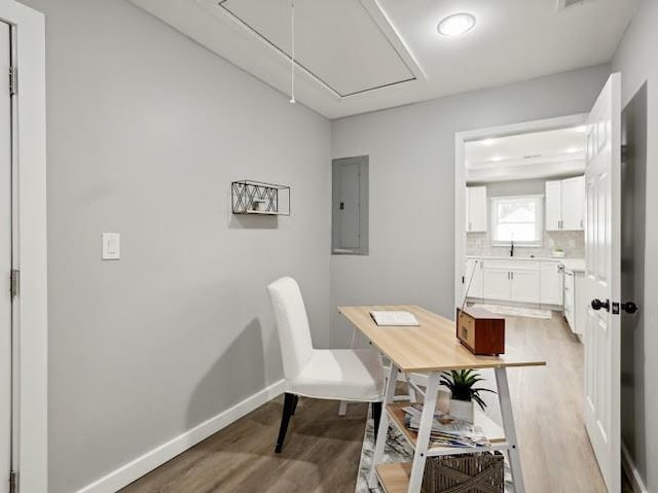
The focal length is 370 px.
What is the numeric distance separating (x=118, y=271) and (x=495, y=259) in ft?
21.3

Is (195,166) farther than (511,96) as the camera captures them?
No

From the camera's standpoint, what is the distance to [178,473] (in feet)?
6.41

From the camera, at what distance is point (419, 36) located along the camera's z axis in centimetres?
212

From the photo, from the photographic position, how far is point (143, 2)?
185 centimetres

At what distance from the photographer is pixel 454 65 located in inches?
97.7

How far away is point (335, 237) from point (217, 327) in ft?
5.11

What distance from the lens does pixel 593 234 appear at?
216cm

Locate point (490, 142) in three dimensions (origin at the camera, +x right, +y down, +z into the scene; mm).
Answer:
(2151, -1379, 4969)

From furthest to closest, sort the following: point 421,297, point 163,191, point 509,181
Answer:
1. point 509,181
2. point 421,297
3. point 163,191

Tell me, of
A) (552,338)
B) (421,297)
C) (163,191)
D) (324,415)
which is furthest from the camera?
(552,338)

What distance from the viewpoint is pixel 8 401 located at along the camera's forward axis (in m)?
1.43

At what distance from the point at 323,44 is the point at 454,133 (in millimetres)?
1321

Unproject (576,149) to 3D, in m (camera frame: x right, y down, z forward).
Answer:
(3.64, -1.42, 5.50)

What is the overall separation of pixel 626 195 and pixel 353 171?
206 centimetres

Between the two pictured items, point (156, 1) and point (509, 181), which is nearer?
point (156, 1)

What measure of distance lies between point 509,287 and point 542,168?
211 centimetres

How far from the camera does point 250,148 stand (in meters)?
2.63

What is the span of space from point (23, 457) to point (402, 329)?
1.69 m

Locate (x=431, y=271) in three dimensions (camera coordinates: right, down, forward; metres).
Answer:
(0.85, 0.21, 3.12)

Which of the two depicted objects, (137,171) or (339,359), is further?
(339,359)

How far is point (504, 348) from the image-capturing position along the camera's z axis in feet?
5.07

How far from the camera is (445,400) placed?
1833 mm
